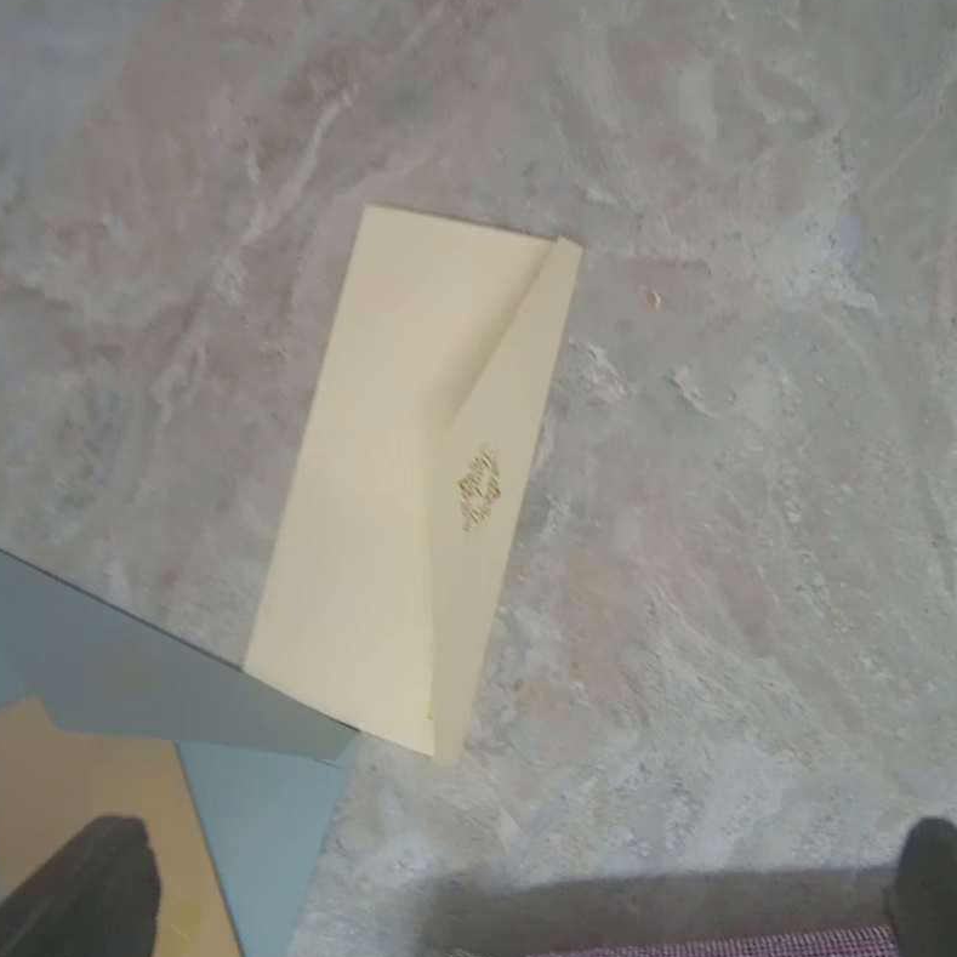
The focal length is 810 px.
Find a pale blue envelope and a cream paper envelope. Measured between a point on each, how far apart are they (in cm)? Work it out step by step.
Pale blue envelope: pixel (117, 678), depth ≈ 40.2 cm
Cream paper envelope: pixel (448, 329), depth ≈ 38.9 cm
Offset across the image ≈ 22.8 cm
Depth offset = 40.2 - 38.9 = 1.3 cm
Total distance = √(offset across the image² + depth offset²) = √(22.8² + 1.3²) = 22.8 cm
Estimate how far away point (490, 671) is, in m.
0.361
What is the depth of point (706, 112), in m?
0.376
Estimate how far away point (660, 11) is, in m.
0.388
